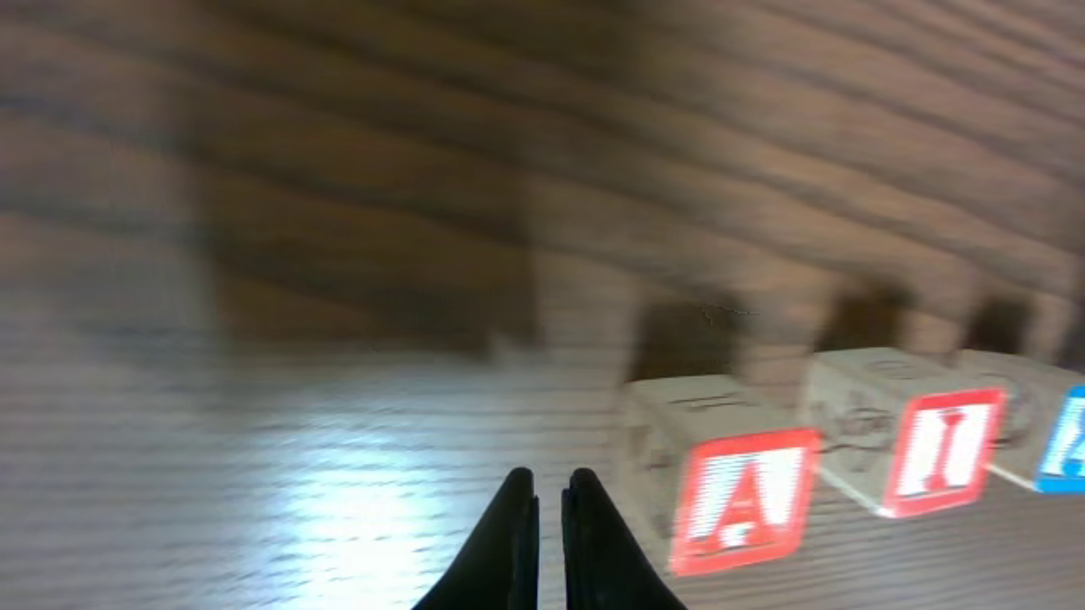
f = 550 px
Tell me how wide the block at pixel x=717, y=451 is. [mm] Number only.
42
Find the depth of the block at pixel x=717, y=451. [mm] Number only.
104
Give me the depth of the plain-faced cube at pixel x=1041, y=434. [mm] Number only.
142
